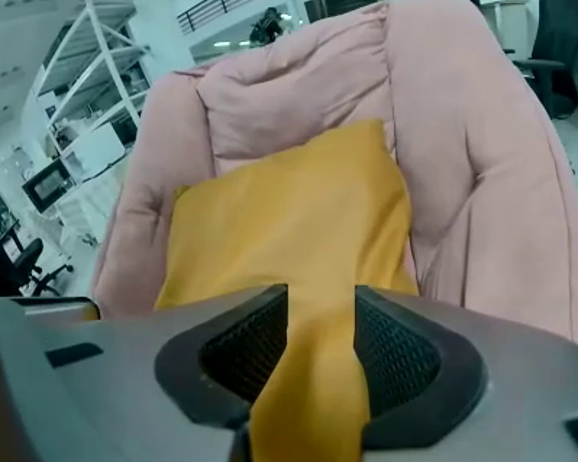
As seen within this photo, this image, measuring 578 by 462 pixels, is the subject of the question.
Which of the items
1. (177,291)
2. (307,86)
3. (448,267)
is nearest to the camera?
(448,267)

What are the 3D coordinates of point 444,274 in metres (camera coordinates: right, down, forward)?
(0.155, 0.051, 0.195)

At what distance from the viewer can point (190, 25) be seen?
5284mm

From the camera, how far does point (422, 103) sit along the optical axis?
0.653 ft

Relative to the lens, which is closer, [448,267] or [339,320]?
[339,320]

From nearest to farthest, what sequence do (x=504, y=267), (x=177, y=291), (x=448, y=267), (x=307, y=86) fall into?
(x=504, y=267), (x=448, y=267), (x=177, y=291), (x=307, y=86)

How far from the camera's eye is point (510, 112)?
0.403ft

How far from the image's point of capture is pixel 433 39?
16.5cm

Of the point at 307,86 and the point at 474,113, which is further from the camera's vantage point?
the point at 307,86

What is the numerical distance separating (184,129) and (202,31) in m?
8.574

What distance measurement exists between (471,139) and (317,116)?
8.54 inches

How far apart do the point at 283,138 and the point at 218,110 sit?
143 mm

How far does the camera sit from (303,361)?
0.157 meters

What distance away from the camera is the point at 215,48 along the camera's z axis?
564.9 centimetres

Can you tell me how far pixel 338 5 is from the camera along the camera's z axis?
3231 millimetres

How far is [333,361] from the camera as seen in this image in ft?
0.484

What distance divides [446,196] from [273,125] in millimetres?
277

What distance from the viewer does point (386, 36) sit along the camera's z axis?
0.226 metres

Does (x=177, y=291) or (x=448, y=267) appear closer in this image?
(x=448, y=267)

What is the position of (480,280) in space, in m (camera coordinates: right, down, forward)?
(0.154, 0.049, 0.145)

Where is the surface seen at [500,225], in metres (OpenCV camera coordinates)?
(0.175, 0.004, 0.137)

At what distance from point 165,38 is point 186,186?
1.999m

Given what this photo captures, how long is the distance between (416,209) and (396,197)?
5.2 centimetres
